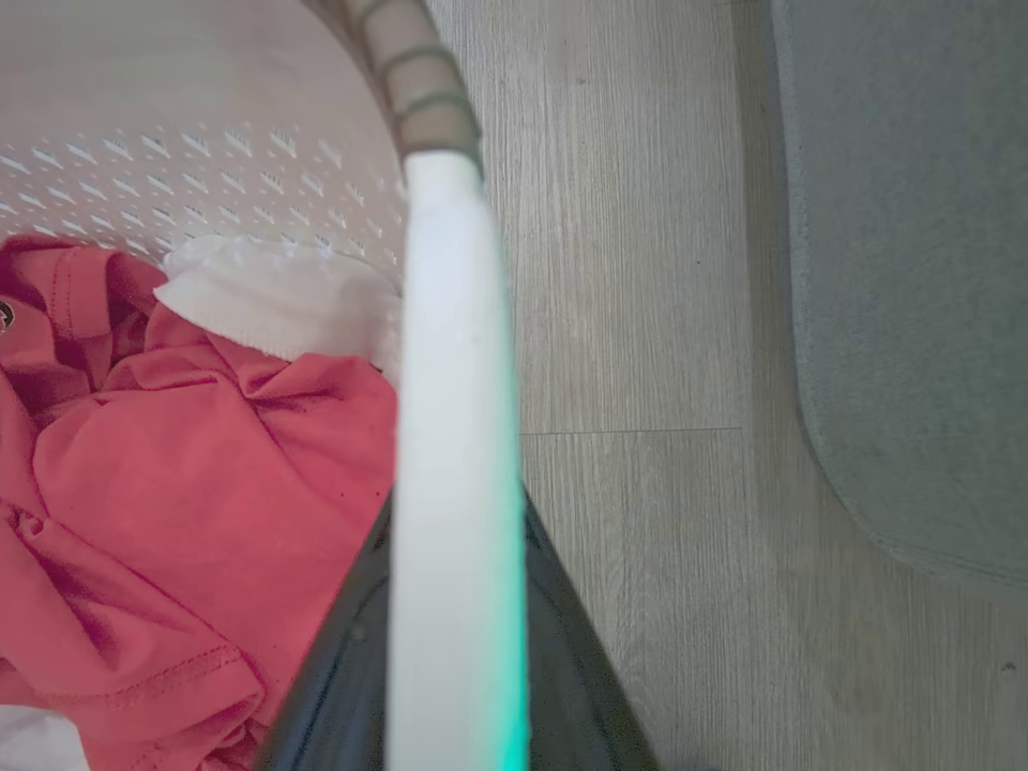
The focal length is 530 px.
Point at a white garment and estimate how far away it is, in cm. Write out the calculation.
Location: (293, 298)
Opposite edges: (271, 354), (296, 244)
Size in pixels = sqrt((296 - 271)^2 + (354 - 244)^2) = 113 px
Real size ≈ 3.9 cm
Distance = focal length * real size / size in pixels = 530 * 3.9 / 113 = 18.3 cm
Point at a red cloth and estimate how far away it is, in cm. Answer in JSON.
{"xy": [122, 474], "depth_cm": 16.6}
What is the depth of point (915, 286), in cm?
16.8
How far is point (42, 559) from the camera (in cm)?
16.3
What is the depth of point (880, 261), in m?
0.18
